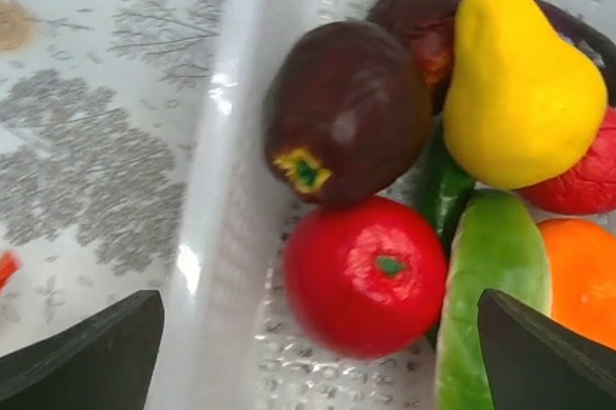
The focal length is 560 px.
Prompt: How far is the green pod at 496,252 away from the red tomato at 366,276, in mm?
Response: Best guess: 61 millimeters.

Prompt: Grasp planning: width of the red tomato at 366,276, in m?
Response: Best guess: 0.072 meters.

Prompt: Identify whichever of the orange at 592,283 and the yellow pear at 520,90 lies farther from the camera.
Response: The orange, I'd say.

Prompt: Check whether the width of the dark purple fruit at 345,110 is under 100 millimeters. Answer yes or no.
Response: yes

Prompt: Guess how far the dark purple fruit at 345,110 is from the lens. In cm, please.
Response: About 21.8 centimeters from the camera.

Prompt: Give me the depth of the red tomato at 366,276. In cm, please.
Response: The camera is 23.5 centimeters from the red tomato at 366,276.

